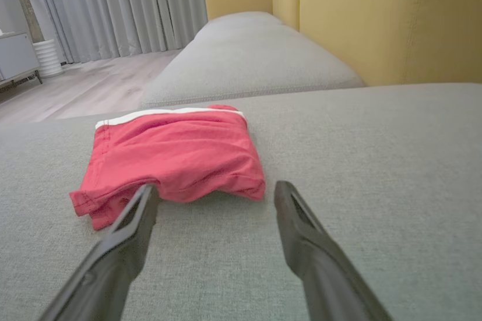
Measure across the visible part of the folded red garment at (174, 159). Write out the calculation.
Real size ≈ 16.0 cm
Opposite edges: (83, 177), (254, 145)
Size in the image = √((254 − 83)² + (177 − 145)²) = 174 px
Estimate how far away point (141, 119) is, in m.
0.318
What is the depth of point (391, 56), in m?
0.590
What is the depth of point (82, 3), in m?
3.549
